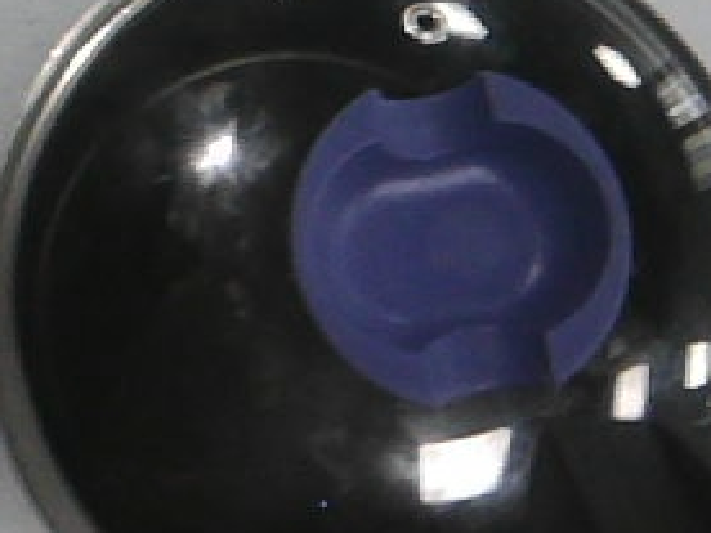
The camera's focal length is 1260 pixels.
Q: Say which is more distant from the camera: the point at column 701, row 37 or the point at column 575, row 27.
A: point at column 701, row 37
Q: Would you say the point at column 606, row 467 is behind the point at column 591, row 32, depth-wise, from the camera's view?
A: no
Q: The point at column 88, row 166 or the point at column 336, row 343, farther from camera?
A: point at column 88, row 166
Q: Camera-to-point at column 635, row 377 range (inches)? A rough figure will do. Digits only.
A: 11
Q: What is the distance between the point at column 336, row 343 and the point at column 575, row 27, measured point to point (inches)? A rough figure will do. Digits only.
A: 4
